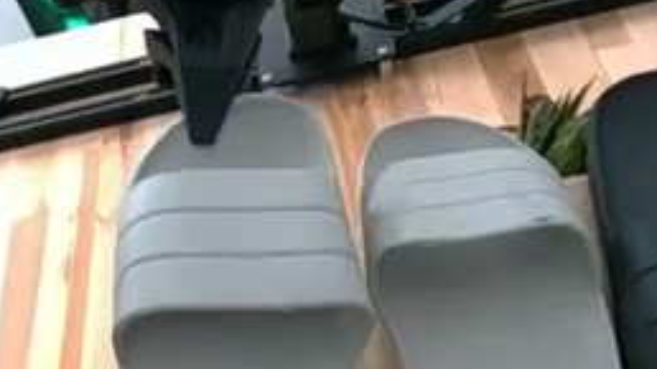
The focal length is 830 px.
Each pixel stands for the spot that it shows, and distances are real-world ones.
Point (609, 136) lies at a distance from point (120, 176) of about 48.0 cm.
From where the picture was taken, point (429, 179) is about 38.5 cm away.
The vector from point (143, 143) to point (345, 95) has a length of 19.5 cm.
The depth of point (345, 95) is 77.0 cm.
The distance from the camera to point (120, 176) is 75.7 cm.
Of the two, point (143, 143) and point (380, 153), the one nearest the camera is point (380, 153).
